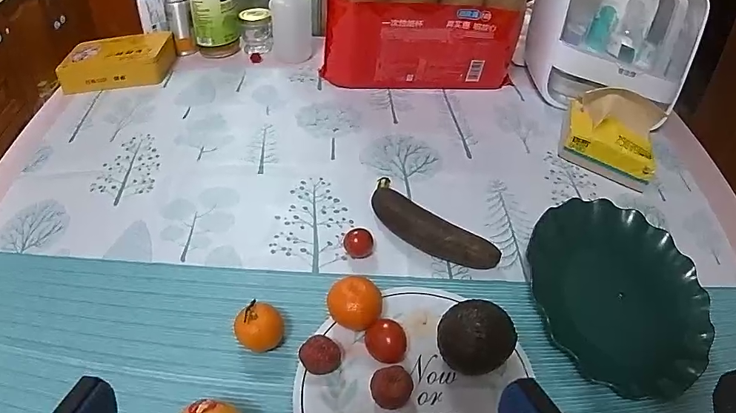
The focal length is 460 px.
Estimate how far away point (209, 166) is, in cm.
50.5
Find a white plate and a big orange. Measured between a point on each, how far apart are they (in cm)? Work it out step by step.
White plate: at (454, 407), depth: about 32.6 cm
Big orange: at (356, 300), depth: about 35.3 cm
Offset in the image plane: about 11.3 cm
Depth offset = 35.3 - 32.6 = 2.7 cm
Straight-line distance = sqrt(offset in the image plane^2 + depth offset^2) = sqrt(11.3^2 + 2.7^2) = 11.6 cm
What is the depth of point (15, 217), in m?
0.46
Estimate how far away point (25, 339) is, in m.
0.36
